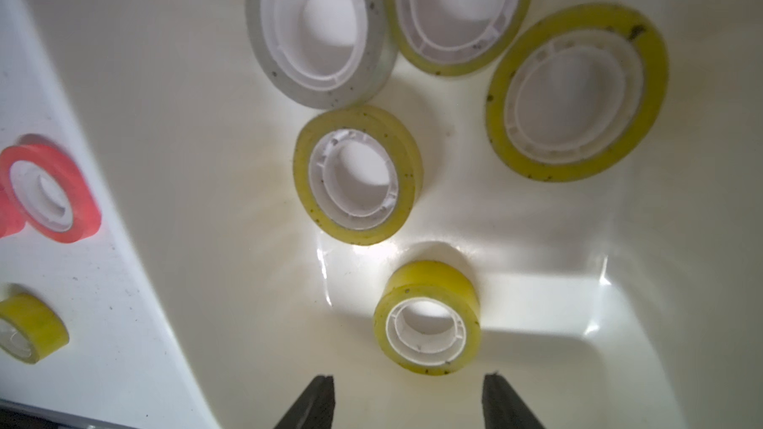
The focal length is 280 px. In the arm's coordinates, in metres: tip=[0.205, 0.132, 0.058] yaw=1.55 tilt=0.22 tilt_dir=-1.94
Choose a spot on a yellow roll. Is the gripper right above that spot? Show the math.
Yellow roll: at (428, 285)
Spot straight below the gripper: (426, 301)
Error right in the image ≈ 0.002 m
Error up in the image ≈ 0.018 m
Image right, in the arm's axes = (cos(yaw), sin(yaw)) = (cos(1.55), sin(1.55)) = (0.021, 1.000)
Image up, in the arm's axes = (-sin(yaw), cos(yaw)) = (-1.000, 0.021)
Move = error right × image right + error up × image up = 0.002 × (0.021, 1.000) + 0.018 × (-1.000, 0.021) = (-0.018, 0.002) m
Target = tip + move = (0.205, 0.132) + (-0.018, 0.002) = (0.187, 0.134) m
Distance to move = √((-0.018)² + 0.002²) = 0.018 m
Lined up (within 0.02 m)? 0.018 < 0.02, so yes
